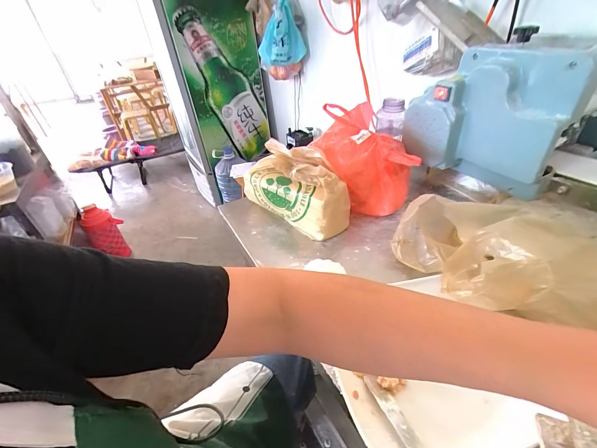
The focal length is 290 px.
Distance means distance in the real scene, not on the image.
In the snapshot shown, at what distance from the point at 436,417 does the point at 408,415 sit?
3.1cm

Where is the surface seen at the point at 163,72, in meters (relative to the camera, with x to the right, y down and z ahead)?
(-0.871, -0.983, 1.883)

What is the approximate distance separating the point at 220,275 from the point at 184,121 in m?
2.182

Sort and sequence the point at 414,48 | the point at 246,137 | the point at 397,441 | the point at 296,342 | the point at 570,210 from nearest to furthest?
the point at 296,342
the point at 397,441
the point at 570,210
the point at 414,48
the point at 246,137

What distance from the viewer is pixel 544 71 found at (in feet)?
1.655

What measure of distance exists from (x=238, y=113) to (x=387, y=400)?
1.897 metres

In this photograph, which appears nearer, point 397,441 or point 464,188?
point 397,441

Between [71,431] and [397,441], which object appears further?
[397,441]

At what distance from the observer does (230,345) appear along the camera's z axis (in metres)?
0.235

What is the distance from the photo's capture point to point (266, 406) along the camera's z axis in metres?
0.556

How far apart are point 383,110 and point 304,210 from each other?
448 mm

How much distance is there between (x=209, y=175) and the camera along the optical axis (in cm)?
202.0

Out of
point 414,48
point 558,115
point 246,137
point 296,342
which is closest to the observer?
point 296,342

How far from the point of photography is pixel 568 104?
0.491 m

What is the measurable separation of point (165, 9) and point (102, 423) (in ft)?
5.873

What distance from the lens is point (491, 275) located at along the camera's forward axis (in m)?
0.386

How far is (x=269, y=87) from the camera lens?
5.994 ft

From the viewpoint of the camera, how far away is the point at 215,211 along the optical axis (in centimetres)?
224.7

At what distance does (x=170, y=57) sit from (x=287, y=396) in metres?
1.755

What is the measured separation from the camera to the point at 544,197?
645mm

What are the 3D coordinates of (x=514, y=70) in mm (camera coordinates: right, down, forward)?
(411, -293, 555)

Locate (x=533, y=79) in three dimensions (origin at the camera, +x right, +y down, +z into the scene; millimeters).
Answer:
(423, -260, 524)

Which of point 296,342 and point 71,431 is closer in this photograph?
point 71,431
